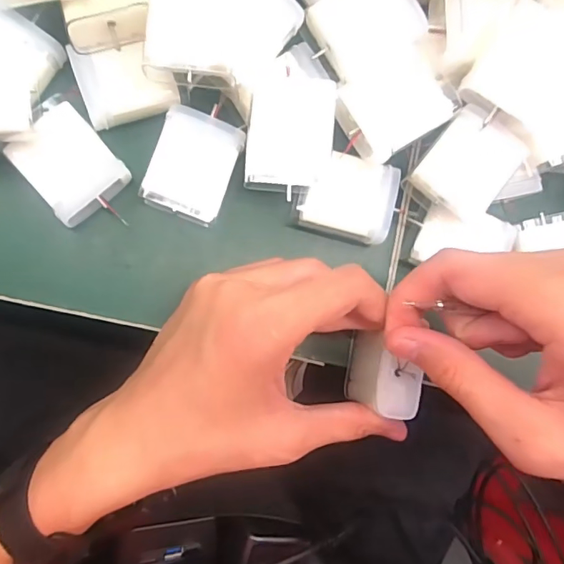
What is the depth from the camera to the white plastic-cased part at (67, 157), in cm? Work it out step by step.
Opposite edges: (39, 116), (109, 200)
True size across the line of sight ≈ 5.5 cm
Size in pixels = √((109 - 39)² + (200 - 116)²) = 109 px
Focal length ≈ 490 px
Depth = focal length × true size / size in pixels = 490 × 5.5 / 109 = 24.7 cm
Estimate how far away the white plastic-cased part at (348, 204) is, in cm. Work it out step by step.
Opposite edges: (297, 205), (389, 232)
True size across the line of sight ≈ 5.2 cm
Size in pixels = √((389 - 297)² + (232 - 205)²) = 96 px
Depth = focal length × true size / size in pixels = 490 × 5.2 / 96 = 26.5 cm
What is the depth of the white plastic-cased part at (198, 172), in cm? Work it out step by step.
Opposite edges: (211, 114), (172, 213)
True size across the line of sight ≈ 5.4 cm
Size in pixels = √((211 - 172)² + (213 - 114)²) = 106 px
Depth = focal length × true size / size in pixels = 490 × 5.4 / 106 = 25.0 cm
